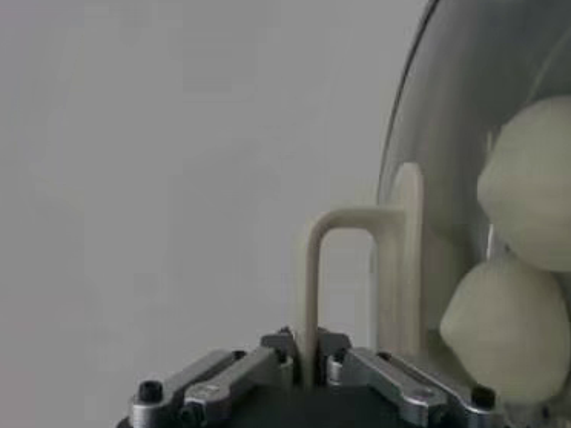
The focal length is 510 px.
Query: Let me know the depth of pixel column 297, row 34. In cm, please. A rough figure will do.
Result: Maybe 55 cm.
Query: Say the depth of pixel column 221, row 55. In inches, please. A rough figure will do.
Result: Estimated at 22 in.
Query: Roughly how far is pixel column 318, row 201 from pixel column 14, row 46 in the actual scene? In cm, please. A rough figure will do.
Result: Roughly 37 cm.
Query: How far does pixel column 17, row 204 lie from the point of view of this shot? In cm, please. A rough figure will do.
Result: Approximately 54 cm.
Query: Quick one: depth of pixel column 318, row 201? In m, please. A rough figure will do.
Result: 0.54 m, roughly.
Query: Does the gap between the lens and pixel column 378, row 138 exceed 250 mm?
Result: yep
